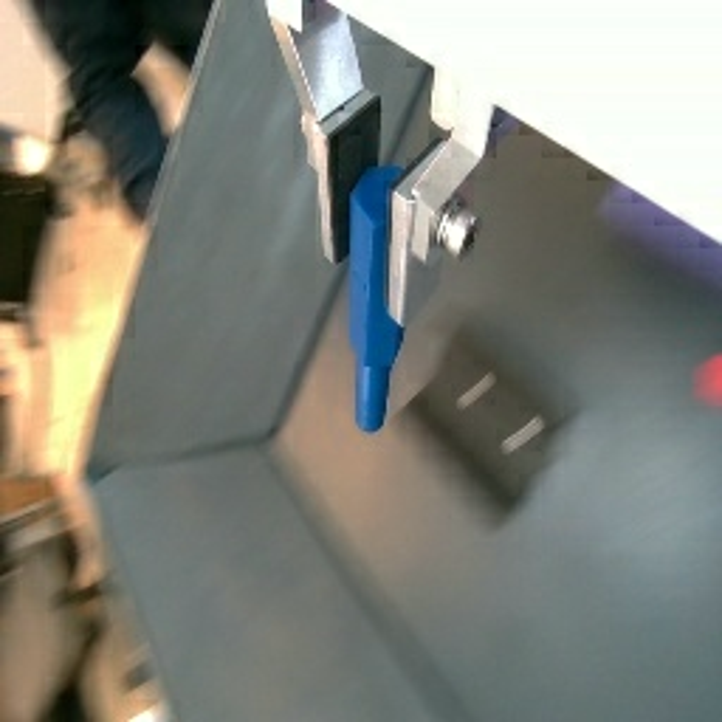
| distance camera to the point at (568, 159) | 37.7 cm |
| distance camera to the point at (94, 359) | 259.8 cm |
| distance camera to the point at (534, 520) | 37.4 cm |
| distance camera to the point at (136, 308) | 47.8 cm |
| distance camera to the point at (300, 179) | 48.3 cm |
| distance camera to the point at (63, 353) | 284.5 cm |
